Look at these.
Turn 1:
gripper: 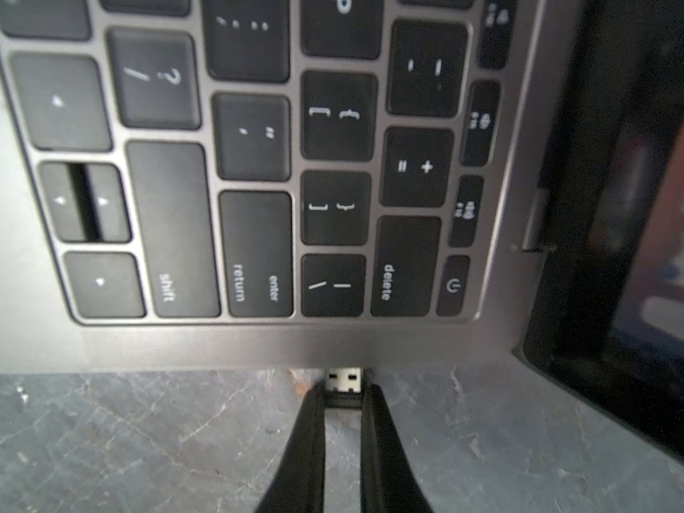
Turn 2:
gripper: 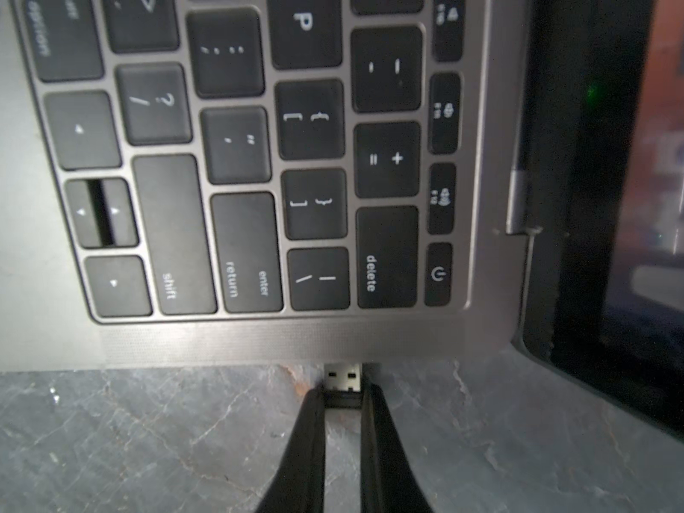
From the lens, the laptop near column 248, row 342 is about 0.084 m away.
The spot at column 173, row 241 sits 0.075 m from the camera.
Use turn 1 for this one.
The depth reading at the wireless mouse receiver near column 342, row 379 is 0.093 m.
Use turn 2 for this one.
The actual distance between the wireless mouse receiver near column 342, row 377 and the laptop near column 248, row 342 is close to 0.031 m.
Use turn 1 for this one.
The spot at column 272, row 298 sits 0.077 m from the camera.
